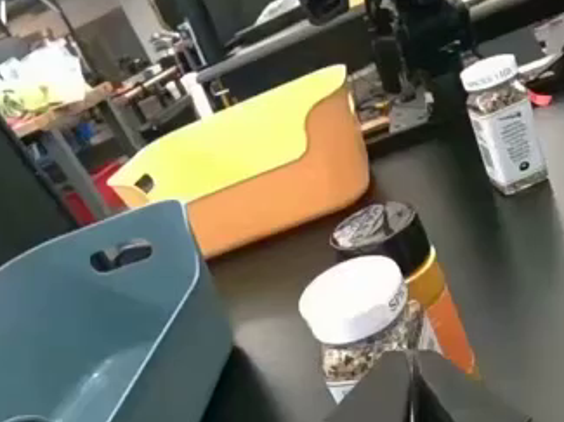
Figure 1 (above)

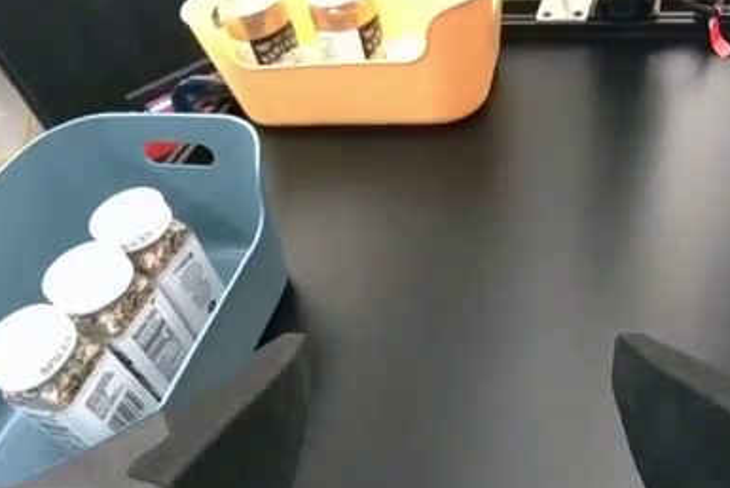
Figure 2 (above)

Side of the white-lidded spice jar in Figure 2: left.
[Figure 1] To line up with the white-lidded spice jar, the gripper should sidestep right.
